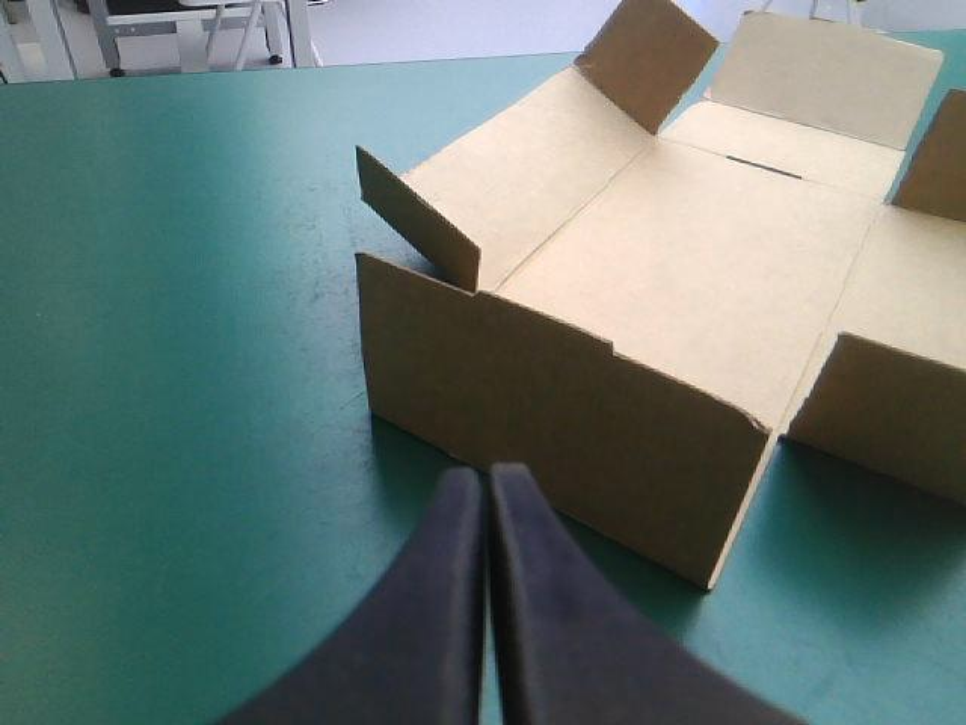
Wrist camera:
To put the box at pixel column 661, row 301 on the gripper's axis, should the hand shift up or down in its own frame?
down
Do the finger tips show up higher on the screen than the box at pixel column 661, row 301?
no
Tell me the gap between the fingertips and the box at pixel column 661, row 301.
34.1 cm
